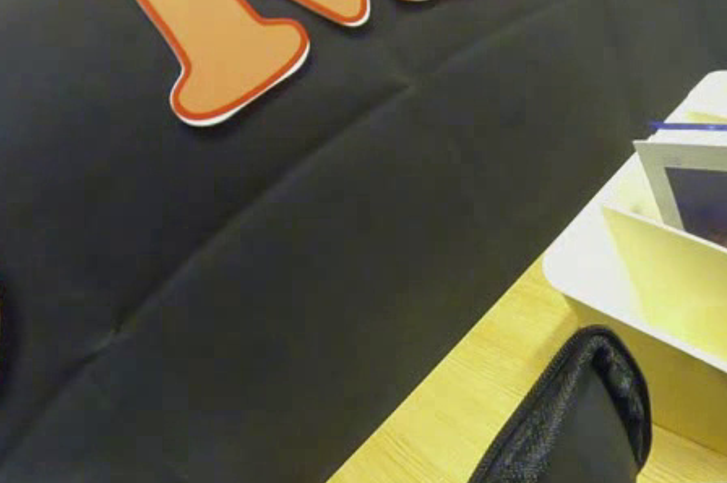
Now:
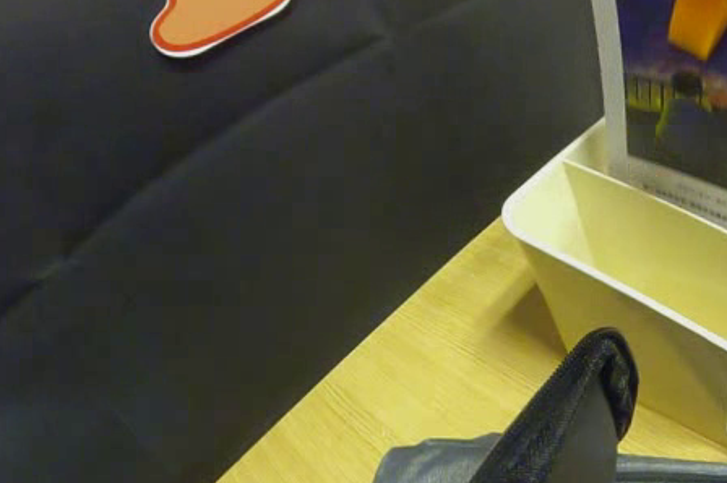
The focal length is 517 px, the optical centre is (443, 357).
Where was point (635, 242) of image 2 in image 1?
[678, 280]
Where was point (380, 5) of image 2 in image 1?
[398, 51]
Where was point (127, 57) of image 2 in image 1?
[149, 127]
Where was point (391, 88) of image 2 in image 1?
[422, 137]
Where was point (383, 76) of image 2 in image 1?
[412, 126]
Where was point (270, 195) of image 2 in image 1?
[312, 255]
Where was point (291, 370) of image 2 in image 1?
[348, 419]
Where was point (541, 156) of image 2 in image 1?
[578, 196]
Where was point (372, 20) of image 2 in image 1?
[392, 67]
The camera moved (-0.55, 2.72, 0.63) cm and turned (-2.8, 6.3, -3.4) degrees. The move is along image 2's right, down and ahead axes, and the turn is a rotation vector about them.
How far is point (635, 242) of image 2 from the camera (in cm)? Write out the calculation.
Match in image 1: (678, 280)
Lens distortion: too large to triangulate
Depth by eye ~ 39.4 cm
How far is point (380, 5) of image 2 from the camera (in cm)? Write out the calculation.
Match in image 1: (398, 51)
Lens distortion: too large to triangulate
Depth by eye ~ 35.7 cm
